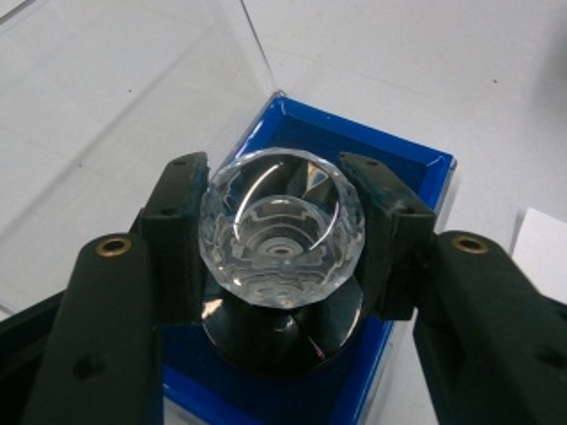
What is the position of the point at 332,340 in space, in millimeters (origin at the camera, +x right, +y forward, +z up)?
(13, 106, -35)

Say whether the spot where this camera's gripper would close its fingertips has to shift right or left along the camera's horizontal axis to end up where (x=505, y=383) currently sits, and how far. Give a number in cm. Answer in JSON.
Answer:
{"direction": "right", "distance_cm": 3.2}

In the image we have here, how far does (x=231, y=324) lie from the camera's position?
4.04 inches

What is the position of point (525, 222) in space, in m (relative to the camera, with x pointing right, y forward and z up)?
(0.101, 0.169, -0.004)

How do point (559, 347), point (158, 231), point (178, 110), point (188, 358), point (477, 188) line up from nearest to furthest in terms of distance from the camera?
point (559, 347)
point (158, 231)
point (188, 358)
point (477, 188)
point (178, 110)

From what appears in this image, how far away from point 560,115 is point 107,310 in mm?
229

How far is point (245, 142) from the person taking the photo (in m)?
0.165

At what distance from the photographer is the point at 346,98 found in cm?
20.6

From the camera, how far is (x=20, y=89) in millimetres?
204

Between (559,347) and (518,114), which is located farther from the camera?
(518,114)

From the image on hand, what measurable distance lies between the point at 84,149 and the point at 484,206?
188 mm

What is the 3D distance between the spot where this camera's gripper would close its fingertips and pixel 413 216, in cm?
4.2

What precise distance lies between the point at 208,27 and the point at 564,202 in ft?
0.692

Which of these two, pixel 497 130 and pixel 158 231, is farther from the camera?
pixel 497 130

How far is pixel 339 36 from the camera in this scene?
9.20 inches

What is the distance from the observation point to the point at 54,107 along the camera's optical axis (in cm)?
19.8

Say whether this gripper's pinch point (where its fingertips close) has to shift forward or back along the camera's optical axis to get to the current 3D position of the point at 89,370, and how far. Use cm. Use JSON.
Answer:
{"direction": "back", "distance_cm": 5.8}

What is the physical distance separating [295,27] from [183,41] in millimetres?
69

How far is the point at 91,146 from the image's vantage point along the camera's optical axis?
0.184 m

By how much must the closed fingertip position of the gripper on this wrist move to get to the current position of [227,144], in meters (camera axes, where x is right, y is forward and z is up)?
(-0.024, 0.080, 0.029)

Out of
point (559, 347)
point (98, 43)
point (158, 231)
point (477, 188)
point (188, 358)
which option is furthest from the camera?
point (98, 43)

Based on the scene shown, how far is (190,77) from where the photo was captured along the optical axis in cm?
21.2

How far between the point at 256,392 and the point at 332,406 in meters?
0.023

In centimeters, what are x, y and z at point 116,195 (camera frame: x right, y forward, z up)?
(-7.6, 17.0, 0.8)

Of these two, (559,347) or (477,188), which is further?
(477,188)

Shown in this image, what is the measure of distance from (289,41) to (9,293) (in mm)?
195

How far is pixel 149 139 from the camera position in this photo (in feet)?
0.617
